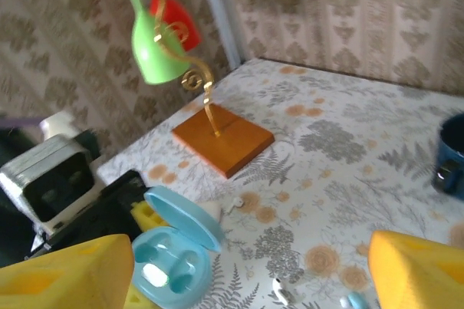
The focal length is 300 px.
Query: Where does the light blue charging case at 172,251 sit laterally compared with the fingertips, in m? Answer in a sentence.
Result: The side-to-side move that centers the gripper on the light blue charging case at 172,251 is 0.047 meters to the left.
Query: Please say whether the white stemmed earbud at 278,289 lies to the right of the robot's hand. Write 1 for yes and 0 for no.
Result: 1
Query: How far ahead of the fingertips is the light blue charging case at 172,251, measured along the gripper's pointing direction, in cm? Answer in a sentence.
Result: Counting only the direction the gripper points, the light blue charging case at 172,251 is ahead of the jaw tips by 6.8 centimeters.
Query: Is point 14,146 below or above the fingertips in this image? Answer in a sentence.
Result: Point 14,146 appears above the fingertips in the image.
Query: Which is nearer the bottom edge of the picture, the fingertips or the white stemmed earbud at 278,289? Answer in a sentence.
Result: The white stemmed earbud at 278,289 is closer to the bottom edge than the fingertips.
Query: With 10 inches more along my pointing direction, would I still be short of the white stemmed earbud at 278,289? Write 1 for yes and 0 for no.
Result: 0
